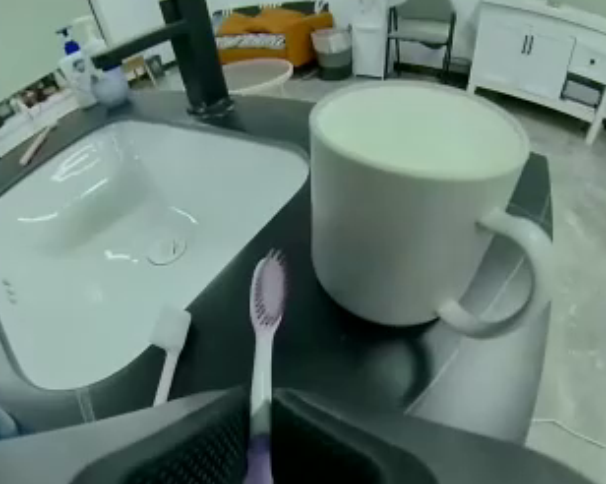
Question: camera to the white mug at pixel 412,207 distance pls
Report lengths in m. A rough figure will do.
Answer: 0.10

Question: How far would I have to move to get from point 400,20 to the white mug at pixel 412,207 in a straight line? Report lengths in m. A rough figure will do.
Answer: 2.99

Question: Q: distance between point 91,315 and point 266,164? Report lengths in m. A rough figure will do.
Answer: 0.28

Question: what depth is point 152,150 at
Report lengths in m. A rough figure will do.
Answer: 0.43

